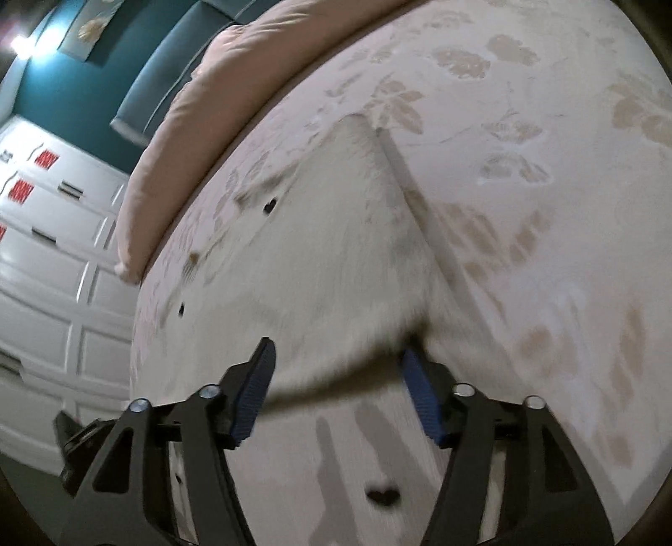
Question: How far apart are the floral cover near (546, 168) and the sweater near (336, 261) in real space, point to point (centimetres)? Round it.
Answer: ~14 centimetres

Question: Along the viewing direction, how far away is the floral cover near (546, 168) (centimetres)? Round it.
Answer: ~10 centimetres

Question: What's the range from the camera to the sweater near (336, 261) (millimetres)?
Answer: ~167 millimetres

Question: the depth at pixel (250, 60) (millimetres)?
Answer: ~378 millimetres

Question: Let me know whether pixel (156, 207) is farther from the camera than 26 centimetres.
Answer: yes

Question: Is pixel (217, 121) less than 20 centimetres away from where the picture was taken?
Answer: no

